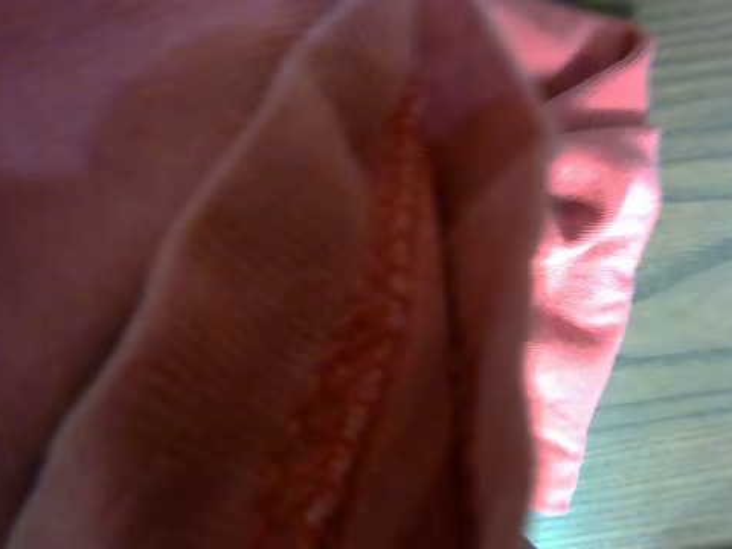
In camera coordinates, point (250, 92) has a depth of 13.1 centimeters.
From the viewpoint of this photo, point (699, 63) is 13.3 centimeters away.
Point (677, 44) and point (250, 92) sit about 11.6 centimeters from each other.
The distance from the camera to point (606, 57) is 12.7 centimeters.
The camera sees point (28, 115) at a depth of 13.4 centimeters.
